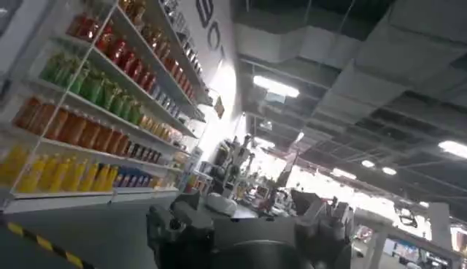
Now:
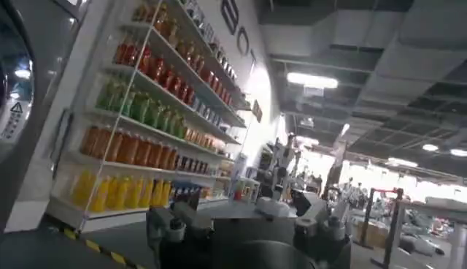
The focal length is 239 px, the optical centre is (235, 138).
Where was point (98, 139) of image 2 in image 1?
[38, 113]
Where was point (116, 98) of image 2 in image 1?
[66, 72]
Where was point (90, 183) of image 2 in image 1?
[21, 159]
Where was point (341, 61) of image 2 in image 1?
[304, 74]
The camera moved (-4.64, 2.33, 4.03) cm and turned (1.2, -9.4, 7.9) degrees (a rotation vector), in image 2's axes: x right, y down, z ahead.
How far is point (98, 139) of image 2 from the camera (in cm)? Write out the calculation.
Match in image 1: (38, 113)
Lens distortion: small
With the camera's turn undone = (38, 113) rotated by (-1.2, 9.4, -7.9) degrees = (96, 142)
Shift in y = 142 - 139 = 3 px, too small to triangulate
Depth by eye: about 156.7 cm
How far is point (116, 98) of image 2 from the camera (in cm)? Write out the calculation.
Match in image 1: (66, 72)
Lens distortion: small
With the camera's turn undone = (66, 72) rotated by (-1.2, 9.4, -7.9) degrees = (113, 102)
Shift in y = 102 - 98 = 4 px, too small to triangulate
Depth by eye: about 159.9 cm
